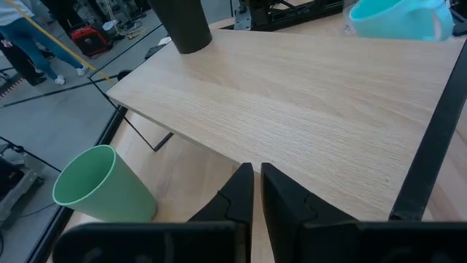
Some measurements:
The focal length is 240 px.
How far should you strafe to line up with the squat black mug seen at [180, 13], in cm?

Should be 8.6 centimetres to the left.

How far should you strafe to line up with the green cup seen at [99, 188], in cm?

Should be 16.5 centimetres to the left.

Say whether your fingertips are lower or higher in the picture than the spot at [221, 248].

In the picture, the fingertips appear higher than the spot at [221, 248].

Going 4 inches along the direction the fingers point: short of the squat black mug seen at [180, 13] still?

Yes

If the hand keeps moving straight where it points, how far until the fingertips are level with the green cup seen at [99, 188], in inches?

Estimated 5.2 inches.

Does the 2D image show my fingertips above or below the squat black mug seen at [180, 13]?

In the 2D image, the fingertips are below the squat black mug seen at [180, 13].

